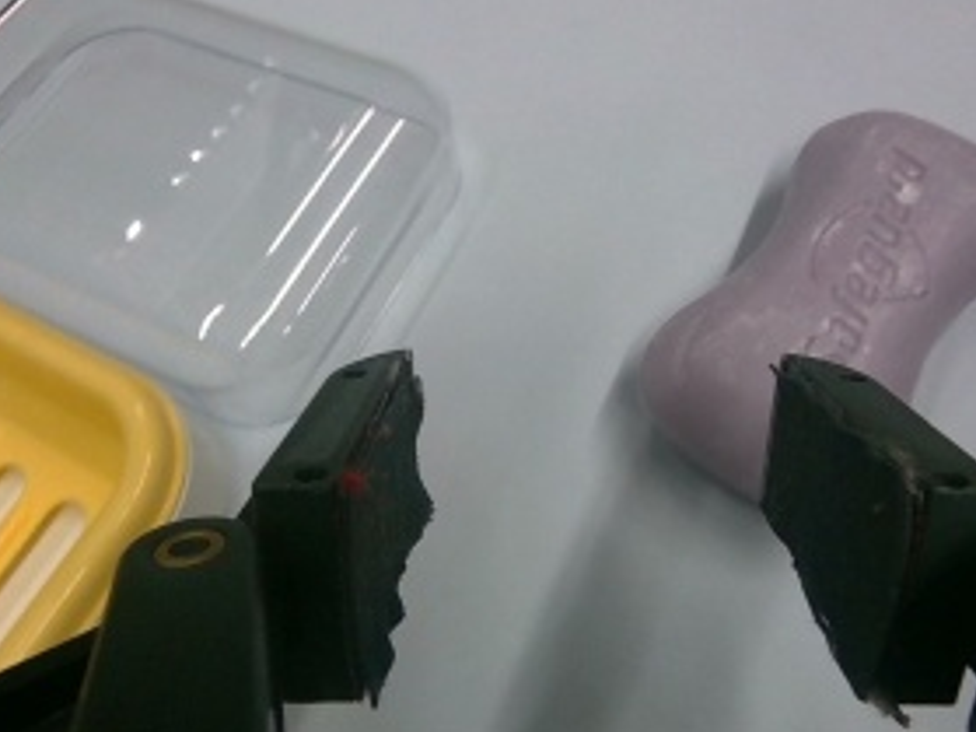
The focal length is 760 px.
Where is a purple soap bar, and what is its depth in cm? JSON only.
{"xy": [904, 229], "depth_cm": 14.6}
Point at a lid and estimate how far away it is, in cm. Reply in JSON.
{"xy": [173, 169], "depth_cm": 20.3}
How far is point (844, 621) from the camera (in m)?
0.08
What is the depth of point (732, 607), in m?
0.15
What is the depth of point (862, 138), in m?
0.16
